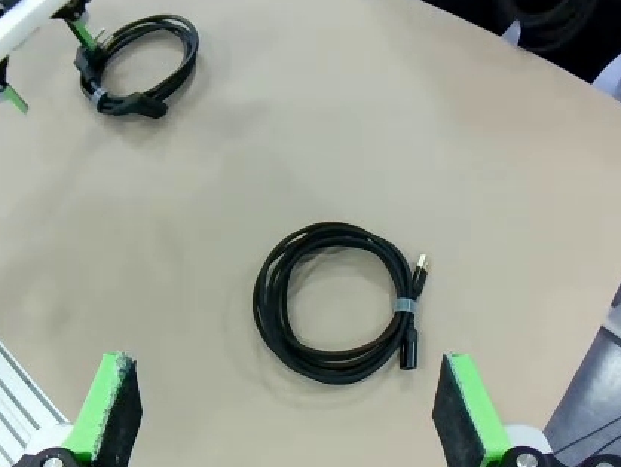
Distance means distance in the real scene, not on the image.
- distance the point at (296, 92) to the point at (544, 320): 13.3 inches
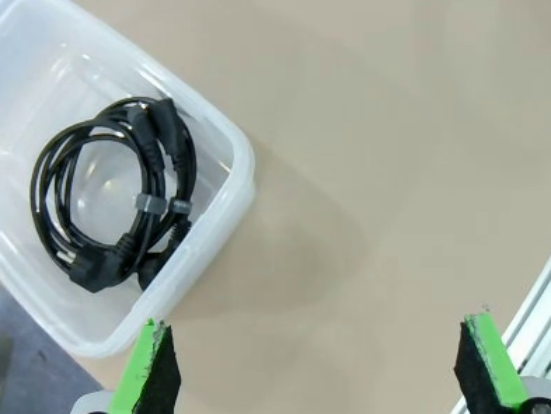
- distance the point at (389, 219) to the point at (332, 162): 2.8 inches
